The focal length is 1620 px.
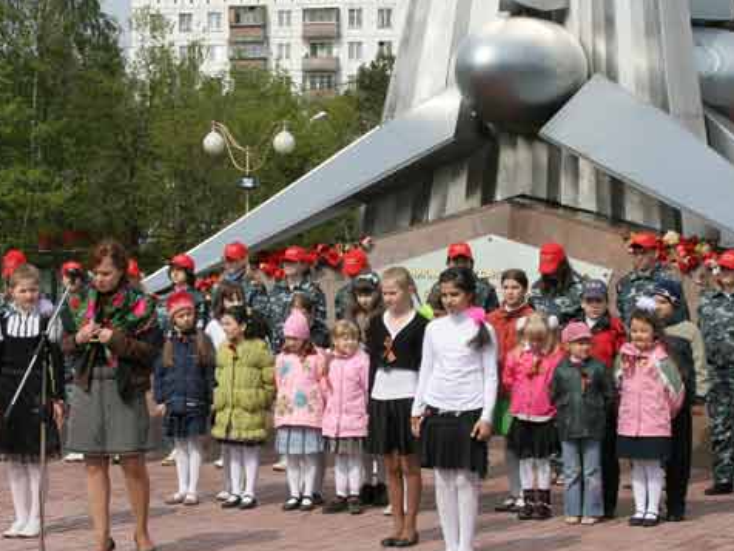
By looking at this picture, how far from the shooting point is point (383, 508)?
34.5 ft

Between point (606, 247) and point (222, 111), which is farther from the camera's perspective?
point (222, 111)

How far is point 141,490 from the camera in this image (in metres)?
8.44

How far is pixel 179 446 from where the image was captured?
1090 centimetres

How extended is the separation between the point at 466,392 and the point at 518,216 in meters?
6.83

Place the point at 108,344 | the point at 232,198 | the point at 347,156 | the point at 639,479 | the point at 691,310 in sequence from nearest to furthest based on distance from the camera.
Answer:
the point at 108,344 → the point at 639,479 → the point at 691,310 → the point at 347,156 → the point at 232,198

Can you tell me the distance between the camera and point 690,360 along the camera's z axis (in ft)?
33.0

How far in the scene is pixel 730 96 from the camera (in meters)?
16.8

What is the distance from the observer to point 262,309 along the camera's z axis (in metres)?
12.8

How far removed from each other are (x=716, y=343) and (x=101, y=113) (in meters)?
36.8

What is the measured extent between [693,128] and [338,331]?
6.24 m

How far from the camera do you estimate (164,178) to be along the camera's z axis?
47434 millimetres

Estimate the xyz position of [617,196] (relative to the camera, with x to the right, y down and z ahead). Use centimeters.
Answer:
(245, -77, 1579)

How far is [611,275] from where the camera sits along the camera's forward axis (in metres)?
13.8

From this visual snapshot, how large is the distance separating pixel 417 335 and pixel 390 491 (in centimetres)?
88

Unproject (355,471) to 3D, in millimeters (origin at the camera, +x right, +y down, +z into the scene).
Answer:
(-75, 1262, 10437)

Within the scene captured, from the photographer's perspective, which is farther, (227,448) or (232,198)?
(232,198)

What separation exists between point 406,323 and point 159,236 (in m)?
39.8

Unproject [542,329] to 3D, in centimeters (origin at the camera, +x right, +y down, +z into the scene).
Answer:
(110, 34, 1014)

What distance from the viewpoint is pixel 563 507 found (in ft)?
34.0

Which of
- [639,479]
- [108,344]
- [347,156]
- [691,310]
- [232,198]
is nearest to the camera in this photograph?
[108,344]

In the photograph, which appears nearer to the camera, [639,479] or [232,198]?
[639,479]

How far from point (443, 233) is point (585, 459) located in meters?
5.58
